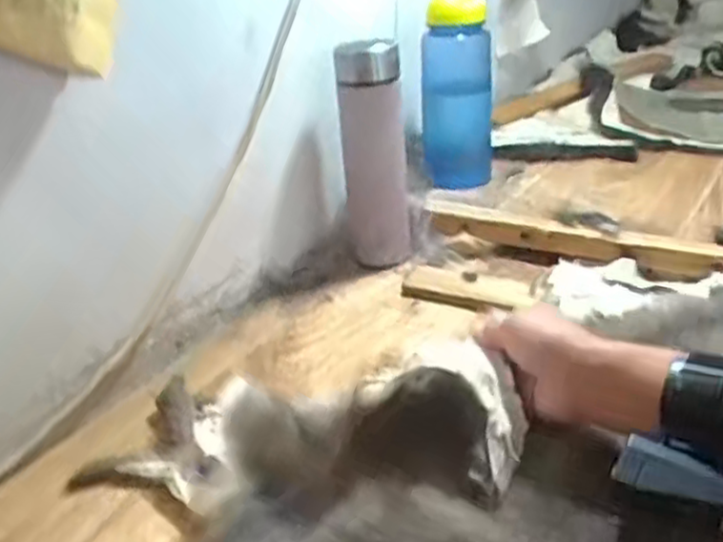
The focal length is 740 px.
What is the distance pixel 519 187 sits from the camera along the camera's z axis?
32.51 inches

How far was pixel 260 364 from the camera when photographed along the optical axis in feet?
2.06

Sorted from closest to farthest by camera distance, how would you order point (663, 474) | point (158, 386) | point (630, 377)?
point (663, 474), point (630, 377), point (158, 386)

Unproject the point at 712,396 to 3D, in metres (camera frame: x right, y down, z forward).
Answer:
(0.181, 0.065, 0.380)

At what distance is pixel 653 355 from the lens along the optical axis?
412 mm

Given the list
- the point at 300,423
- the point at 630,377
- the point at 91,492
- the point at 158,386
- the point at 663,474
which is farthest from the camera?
the point at 158,386

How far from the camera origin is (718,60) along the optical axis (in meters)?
1.23

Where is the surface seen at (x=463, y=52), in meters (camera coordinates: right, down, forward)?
(0.108, -0.232, 0.780)

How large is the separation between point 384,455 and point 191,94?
394 millimetres

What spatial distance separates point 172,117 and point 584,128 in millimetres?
554

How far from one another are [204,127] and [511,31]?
754mm

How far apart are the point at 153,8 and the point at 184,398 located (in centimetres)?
33.2

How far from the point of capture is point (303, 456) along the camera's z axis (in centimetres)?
44.3

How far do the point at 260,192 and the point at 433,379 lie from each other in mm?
392

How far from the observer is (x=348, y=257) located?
0.78 metres

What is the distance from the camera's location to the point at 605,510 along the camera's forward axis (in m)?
0.40

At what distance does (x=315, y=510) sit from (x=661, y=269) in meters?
0.42

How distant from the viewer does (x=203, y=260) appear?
0.67m

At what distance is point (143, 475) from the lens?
1.660 feet

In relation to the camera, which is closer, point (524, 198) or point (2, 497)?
point (2, 497)

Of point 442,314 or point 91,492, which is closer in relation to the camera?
point 91,492

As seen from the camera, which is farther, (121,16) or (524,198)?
(524,198)

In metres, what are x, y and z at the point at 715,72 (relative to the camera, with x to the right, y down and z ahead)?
(0.580, -0.326, 1.205)
